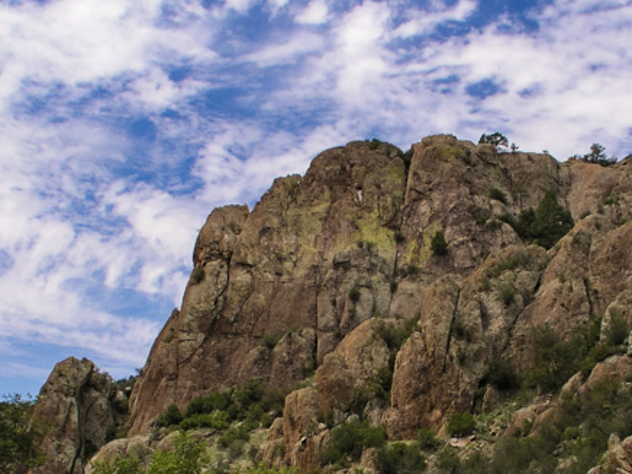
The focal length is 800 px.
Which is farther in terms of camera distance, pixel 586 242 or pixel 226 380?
pixel 226 380

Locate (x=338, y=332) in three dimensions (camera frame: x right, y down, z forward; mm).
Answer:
(2304, 9569, 78519)

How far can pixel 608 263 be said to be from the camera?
60.3 m

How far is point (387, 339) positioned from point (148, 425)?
2501cm

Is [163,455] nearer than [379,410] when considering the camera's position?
Yes

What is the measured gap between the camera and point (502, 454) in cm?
4805

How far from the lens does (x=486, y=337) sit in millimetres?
60286

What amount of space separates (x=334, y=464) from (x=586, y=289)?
23449 millimetres

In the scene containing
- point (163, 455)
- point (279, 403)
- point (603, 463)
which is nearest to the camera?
point (163, 455)

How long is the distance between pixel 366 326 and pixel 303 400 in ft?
29.1

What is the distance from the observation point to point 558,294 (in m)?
60.7

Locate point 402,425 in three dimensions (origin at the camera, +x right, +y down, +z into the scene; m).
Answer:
(6.41, 14.01, 57.88)

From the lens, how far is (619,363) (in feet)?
154

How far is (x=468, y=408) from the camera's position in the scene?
189ft

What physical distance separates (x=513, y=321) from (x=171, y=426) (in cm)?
3239

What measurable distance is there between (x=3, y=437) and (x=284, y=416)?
48.6 m

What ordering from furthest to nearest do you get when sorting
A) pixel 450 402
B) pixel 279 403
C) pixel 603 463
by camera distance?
pixel 279 403 > pixel 450 402 > pixel 603 463

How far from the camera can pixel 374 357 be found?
64.4 metres

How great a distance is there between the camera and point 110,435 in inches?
3068

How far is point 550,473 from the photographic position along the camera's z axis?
143ft

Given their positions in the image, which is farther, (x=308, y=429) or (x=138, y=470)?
(x=308, y=429)

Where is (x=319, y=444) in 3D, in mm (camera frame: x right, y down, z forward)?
(301, 15363, 58003)

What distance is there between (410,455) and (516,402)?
852 centimetres
